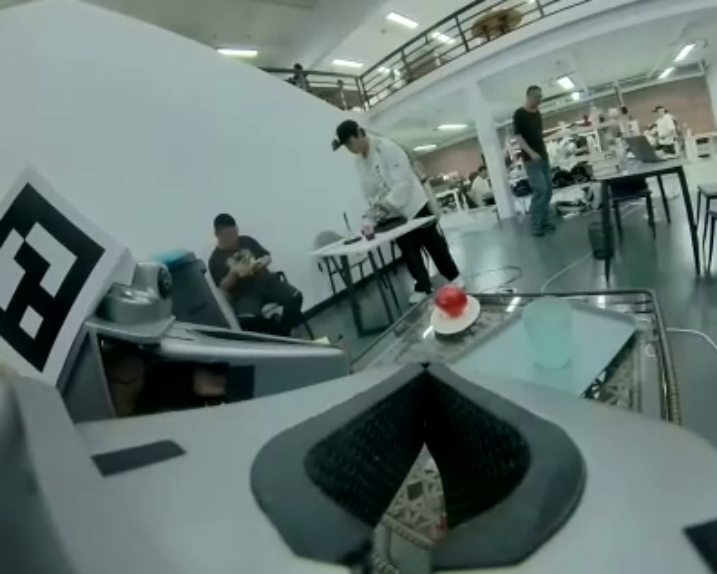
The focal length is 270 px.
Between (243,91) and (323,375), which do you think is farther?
(243,91)

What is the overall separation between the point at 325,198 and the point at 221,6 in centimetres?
496.2

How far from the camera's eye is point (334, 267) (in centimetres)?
295.2

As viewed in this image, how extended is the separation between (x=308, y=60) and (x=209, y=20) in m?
2.412

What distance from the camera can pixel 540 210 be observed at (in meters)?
2.572

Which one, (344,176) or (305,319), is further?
(344,176)

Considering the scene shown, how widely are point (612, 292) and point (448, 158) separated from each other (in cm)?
617.3

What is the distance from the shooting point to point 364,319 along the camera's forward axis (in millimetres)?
2386

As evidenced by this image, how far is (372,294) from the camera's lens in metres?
2.859

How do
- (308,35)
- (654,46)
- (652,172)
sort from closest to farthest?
1. (652,172)
2. (654,46)
3. (308,35)

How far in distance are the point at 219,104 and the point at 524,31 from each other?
386.8 centimetres

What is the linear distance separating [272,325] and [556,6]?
5226mm

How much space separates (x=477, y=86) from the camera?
316.7 centimetres

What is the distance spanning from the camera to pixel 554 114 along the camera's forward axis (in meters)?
3.076

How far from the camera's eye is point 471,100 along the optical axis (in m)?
3.325

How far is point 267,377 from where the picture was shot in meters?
0.119

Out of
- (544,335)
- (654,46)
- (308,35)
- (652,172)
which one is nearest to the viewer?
(544,335)

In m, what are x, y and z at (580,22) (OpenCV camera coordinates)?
(2.616, -3.237, 1.664)

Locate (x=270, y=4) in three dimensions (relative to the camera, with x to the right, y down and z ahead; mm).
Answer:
(-2169, -5431, 3808)

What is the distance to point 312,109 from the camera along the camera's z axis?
110.94 inches

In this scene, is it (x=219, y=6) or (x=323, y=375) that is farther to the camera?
(x=219, y=6)

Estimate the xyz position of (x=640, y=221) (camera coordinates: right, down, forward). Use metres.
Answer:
(2.808, -0.533, 1.806)

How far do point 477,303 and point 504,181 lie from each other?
383.1 cm
